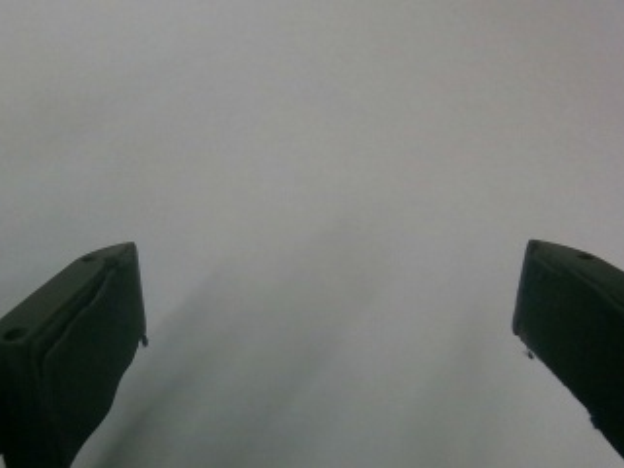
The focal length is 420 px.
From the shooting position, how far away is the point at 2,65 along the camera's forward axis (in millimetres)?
146

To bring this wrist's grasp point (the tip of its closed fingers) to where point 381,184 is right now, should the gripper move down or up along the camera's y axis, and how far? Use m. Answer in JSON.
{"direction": "up", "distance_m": 0.027}

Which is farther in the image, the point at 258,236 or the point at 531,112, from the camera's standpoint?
the point at 531,112

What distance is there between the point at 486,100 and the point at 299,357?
0.145 meters

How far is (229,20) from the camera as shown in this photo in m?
0.180

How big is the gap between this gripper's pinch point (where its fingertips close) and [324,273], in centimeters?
3.2

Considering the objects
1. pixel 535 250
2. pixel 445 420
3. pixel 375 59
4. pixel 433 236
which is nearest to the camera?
pixel 535 250

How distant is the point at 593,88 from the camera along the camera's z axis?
0.219 m

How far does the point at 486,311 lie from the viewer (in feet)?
0.508

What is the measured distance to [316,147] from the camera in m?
0.165

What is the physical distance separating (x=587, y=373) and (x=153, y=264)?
0.376 feet

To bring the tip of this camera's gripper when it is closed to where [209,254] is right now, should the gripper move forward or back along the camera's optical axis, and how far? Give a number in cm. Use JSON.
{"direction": "forward", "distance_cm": 2.4}

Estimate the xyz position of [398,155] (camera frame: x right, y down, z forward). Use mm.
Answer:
(35, -32, 173)

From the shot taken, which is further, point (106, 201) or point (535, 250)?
point (106, 201)

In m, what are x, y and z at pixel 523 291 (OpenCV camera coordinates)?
(0.045, 0.012, 0.093)

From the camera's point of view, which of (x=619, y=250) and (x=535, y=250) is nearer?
(x=535, y=250)

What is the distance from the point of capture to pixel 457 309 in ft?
0.500

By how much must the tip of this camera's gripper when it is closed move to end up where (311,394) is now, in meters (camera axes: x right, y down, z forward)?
(-0.003, 0.041, 0.015)

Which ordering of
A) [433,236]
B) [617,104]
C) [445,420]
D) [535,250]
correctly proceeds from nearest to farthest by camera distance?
[535,250], [445,420], [433,236], [617,104]

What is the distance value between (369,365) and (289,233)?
51 millimetres

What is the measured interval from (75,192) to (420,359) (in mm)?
127

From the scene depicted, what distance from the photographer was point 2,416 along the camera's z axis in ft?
0.191

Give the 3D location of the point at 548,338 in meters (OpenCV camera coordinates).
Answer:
(0.047, 0.021, 0.087)

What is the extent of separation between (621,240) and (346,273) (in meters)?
0.123

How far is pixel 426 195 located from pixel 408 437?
87 millimetres

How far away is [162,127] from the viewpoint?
0.499 ft

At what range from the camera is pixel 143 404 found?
0.381 ft
